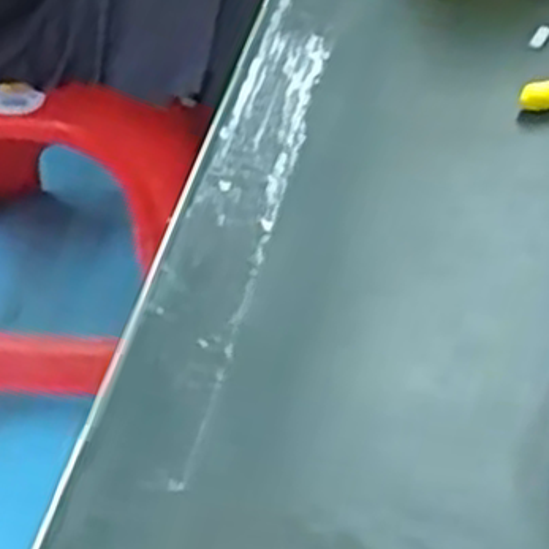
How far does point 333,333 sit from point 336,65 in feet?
0.44

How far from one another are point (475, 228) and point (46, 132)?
0.69 metres

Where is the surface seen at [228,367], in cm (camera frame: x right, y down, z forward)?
(-1.3, 2.7, 32.5)

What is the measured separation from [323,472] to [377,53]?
7.60 inches

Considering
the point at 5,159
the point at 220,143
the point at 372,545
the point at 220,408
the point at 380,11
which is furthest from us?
the point at 5,159

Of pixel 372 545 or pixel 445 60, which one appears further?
pixel 445 60

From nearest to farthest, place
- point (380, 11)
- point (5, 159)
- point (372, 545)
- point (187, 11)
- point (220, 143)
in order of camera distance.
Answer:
1. point (372, 545)
2. point (220, 143)
3. point (380, 11)
4. point (187, 11)
5. point (5, 159)

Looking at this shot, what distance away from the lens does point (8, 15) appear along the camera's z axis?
32.52 inches

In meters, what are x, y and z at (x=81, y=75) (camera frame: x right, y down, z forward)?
(-0.148, -0.153, 0.888)

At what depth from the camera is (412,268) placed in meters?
0.35

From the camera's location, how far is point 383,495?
291 millimetres

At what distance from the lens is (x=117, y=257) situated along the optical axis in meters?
1.50

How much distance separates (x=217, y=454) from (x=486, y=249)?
0.11 meters

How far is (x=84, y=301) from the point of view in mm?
1471

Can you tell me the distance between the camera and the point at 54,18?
2.623 ft

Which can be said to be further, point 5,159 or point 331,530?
point 5,159

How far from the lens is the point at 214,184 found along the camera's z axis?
1.245 ft

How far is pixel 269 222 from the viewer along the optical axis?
36.4 centimetres

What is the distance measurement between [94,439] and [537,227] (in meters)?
0.16

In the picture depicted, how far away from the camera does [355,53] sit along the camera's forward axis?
0.43m

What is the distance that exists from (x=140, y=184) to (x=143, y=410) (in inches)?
28.16

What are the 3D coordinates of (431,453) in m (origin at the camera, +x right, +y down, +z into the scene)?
(0.042, 0.048, 0.301)

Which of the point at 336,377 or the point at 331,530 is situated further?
the point at 336,377
